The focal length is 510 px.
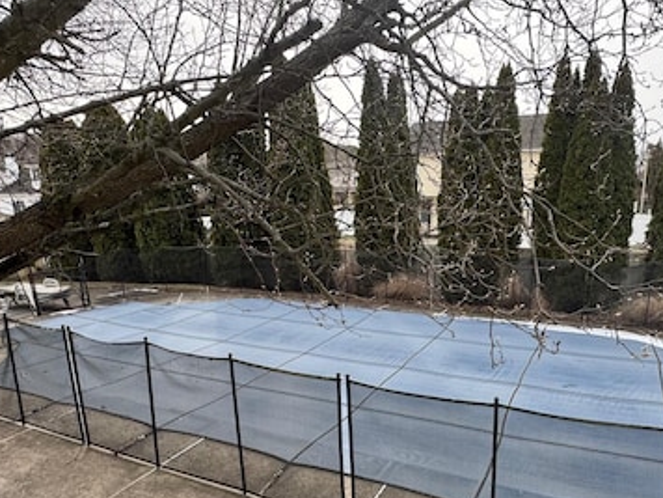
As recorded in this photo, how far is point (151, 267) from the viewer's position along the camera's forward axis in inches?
701

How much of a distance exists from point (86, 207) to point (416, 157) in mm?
1674

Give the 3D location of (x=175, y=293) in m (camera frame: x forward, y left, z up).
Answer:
(16.16, 4.66, -1.49)

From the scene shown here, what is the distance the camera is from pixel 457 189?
286 centimetres

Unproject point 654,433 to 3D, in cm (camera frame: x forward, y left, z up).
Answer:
(328, -236, -133)

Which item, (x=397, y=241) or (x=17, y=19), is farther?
(x=397, y=241)

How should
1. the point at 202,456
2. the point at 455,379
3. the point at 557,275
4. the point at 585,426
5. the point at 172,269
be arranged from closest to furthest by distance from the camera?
1. the point at 585,426
2. the point at 202,456
3. the point at 455,379
4. the point at 557,275
5. the point at 172,269

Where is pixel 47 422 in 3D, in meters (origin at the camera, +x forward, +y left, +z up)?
(6.47, 3.48, -2.19)

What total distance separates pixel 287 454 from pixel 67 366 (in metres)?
3.00

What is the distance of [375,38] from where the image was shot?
2.39 metres

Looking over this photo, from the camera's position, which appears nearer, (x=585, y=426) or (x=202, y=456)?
(x=585, y=426)

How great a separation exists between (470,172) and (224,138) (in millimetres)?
1368

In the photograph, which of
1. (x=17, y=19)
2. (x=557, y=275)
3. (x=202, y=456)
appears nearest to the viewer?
(x=17, y=19)

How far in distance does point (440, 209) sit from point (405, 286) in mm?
11246

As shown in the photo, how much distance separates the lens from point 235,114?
2.42 meters

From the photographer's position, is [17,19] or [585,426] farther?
[585,426]

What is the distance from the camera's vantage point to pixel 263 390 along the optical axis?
16.5 feet

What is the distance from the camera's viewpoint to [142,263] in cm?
1802

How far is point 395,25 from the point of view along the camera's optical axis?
7.71 ft

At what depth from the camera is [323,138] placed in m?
3.04

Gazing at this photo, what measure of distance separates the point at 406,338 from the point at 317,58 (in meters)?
8.24

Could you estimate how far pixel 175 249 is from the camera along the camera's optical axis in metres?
16.9

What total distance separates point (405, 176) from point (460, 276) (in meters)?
0.75
